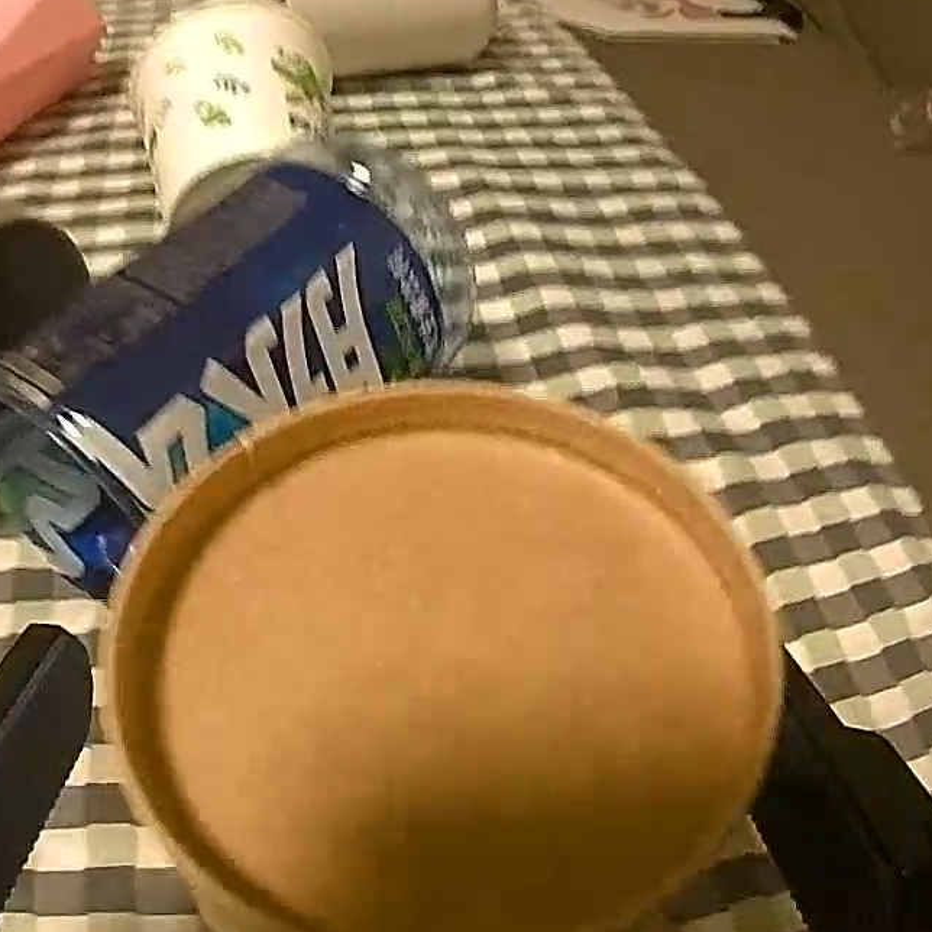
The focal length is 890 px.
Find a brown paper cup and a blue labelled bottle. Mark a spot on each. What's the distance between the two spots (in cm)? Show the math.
Brown paper cup: at (443, 659), depth ≈ 10.1 cm
Blue labelled bottle: at (323, 274), depth ≈ 17.7 cm
Offset in the image plane ≈ 5.9 cm
Depth offset = 17.7 − 10.1 = 7.6 cm
Distance = √(offset in the image plane² + depth offset²) = √(5.9² + 7.6²) = 9.6 cm
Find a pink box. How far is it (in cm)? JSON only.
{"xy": [16, 45], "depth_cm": 31.2}
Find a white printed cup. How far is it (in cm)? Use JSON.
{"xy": [233, 77], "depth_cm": 25.2}
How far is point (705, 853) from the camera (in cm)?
7.9
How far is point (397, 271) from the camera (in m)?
0.190
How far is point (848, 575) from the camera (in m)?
0.201
